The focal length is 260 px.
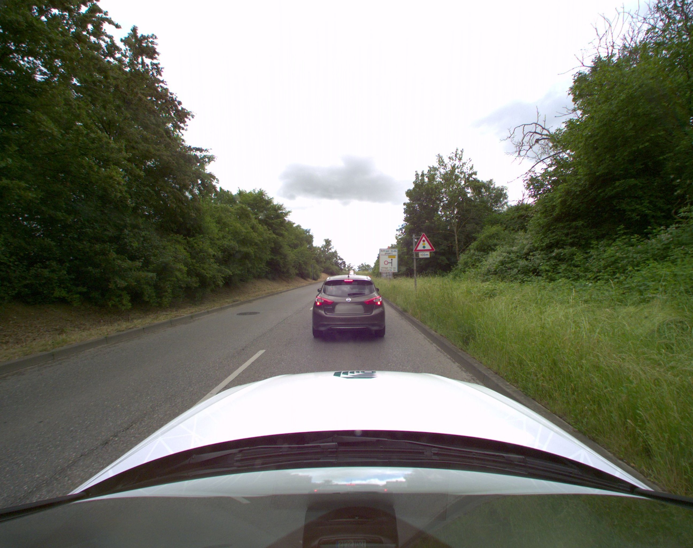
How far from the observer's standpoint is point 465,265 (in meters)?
21.4

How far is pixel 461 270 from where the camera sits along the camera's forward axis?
21.6 metres

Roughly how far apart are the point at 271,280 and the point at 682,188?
2653 cm

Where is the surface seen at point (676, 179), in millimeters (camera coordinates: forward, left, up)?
(9910, -12405, 3507)

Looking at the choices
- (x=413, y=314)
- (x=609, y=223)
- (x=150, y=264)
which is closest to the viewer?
(x=413, y=314)

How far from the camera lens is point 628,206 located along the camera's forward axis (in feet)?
33.6

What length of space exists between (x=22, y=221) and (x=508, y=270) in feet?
60.6

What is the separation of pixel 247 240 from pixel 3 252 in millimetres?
10571

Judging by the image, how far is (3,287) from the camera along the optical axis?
19.7ft

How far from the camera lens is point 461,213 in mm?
30061

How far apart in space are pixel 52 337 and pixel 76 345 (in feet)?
4.44

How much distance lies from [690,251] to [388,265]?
648 inches

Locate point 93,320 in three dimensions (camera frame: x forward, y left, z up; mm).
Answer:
(7263, 7219, -1328)

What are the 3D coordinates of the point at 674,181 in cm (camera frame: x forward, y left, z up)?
(926, -1155, 320)

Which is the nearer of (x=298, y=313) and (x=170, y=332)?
(x=170, y=332)

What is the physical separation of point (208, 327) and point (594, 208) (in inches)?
701

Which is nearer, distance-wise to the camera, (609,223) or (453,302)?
(453,302)

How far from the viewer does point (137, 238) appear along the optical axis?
8856mm

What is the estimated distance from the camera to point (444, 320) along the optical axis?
6.03 metres

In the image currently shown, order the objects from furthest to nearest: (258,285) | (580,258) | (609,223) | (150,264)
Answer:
(258,285), (609,223), (580,258), (150,264)

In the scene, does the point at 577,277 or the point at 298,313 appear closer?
the point at 298,313

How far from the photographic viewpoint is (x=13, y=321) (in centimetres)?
586

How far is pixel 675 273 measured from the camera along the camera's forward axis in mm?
5679
